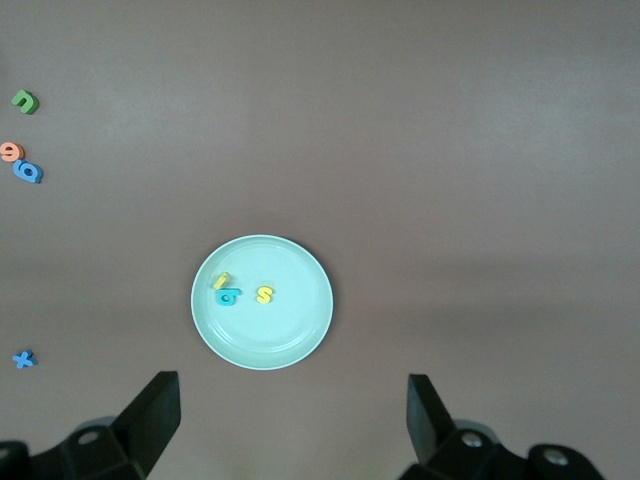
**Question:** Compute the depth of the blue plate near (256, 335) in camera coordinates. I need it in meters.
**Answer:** Roughly 0.571 m.

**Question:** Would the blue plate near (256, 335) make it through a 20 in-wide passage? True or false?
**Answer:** True.

